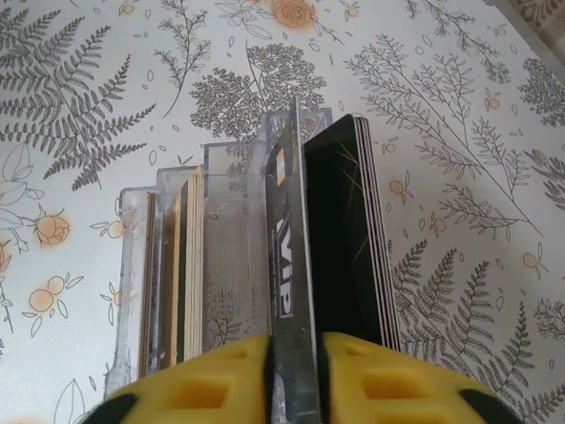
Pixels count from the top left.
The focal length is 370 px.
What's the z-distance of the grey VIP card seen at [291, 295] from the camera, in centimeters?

Approximately 9.4 cm

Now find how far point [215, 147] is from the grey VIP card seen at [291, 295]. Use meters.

Approximately 0.156 m

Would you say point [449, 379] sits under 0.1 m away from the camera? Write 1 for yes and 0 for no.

1

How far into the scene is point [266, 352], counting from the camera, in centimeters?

Approximately 8.0 cm

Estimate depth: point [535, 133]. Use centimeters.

Approximately 24.2 cm

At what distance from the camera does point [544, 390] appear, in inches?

Approximately 7.7 in

